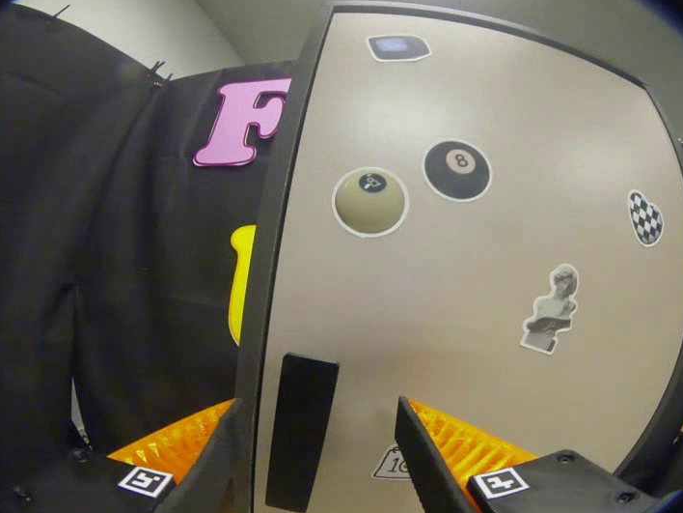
* **the pale ball sticker at [370, 201] distance from viewpoint:** 185 mm.
* **closer to camera (the small dark badge at [397, 46] vs the point at [101, 204]):** The small dark badge at [397, 46].
* **estimated depth of the black eight-ball sticker at [457, 170]:** 180 mm.
* **distance camera to the shoe cabinet door at [477, 305]:** 168 mm.
* **the black eight-ball sticker at [457, 170]–the pale ball sticker at [370, 201] distance:** 59 mm.
